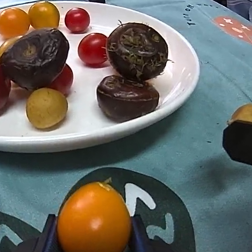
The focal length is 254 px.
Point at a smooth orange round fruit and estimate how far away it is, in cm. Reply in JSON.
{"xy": [94, 229], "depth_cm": 10.1}
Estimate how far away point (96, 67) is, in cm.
21.9
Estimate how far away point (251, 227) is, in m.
0.129
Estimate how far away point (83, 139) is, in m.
0.123
